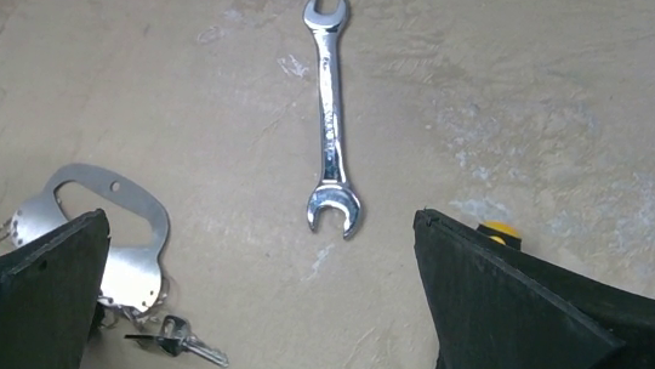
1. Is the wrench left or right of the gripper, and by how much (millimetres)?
45 millimeters right
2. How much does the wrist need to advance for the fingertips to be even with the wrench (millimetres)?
110 millimeters
